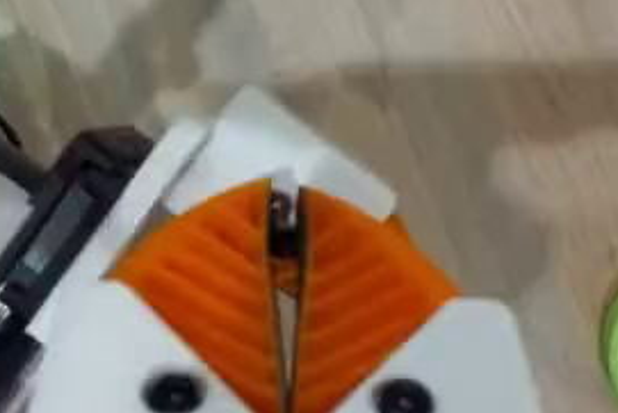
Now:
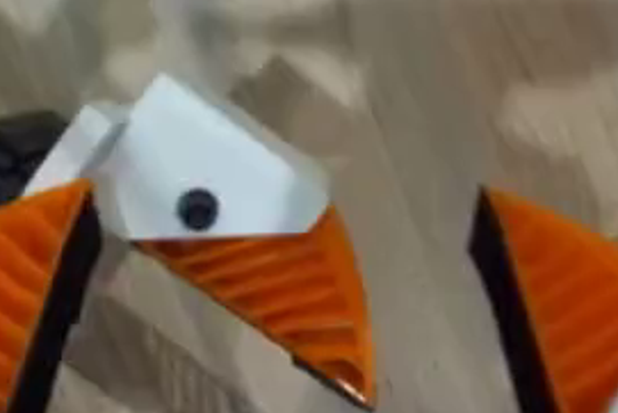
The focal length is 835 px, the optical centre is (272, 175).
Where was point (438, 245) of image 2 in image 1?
[472, 267]
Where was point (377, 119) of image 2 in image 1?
[412, 146]
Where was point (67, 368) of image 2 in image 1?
hidden
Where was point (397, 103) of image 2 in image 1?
[431, 131]
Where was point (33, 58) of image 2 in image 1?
[88, 94]
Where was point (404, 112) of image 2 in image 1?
[438, 140]
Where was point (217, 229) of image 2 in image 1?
moved
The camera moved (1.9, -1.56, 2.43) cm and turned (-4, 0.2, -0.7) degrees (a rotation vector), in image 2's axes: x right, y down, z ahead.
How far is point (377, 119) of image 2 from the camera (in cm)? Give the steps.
Match in image 1: (412, 146)
Lens distortion: small
Corrected for the turn = (412, 146) rotated by (4, -0.2, 0.7) degrees = (410, 89)
Parallax in x = 410 - 377 = 33 px
Pixels from centre = 410 - 272 = 138 px
Depth = (focal length * move right - pixels from centre * move ahead) / parallax = (835 * 1.9 - 138 * 2.43) / 33 = (1586.5 - 335.34) / 33 = 1251.16 / 33 = 37.9 cm
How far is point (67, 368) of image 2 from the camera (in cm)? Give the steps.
Match in image 1: hidden, so can't triangulate
Estimated depth ~ 41.7 cm
